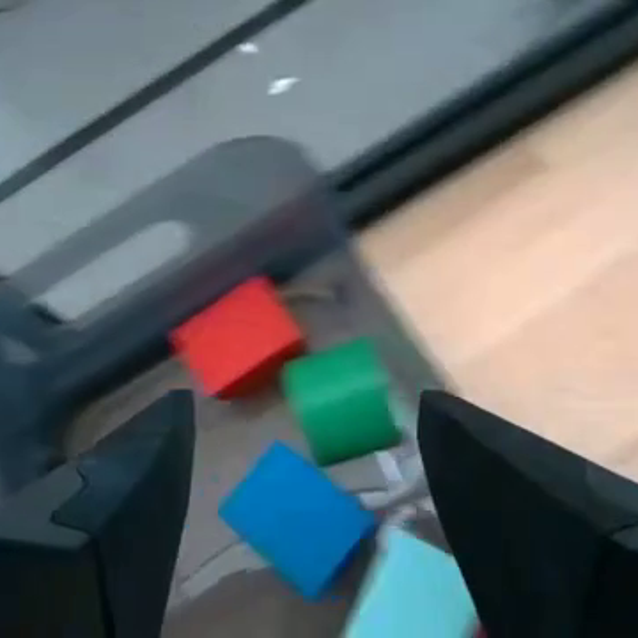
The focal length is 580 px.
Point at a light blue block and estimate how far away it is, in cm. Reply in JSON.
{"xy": [300, 520], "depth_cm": 17.1}
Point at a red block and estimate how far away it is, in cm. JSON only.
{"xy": [236, 342], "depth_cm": 20.2}
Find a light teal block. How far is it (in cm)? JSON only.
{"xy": [413, 605], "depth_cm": 14.8}
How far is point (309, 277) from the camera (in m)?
0.224
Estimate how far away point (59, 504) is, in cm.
6.4
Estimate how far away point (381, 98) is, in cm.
127.1
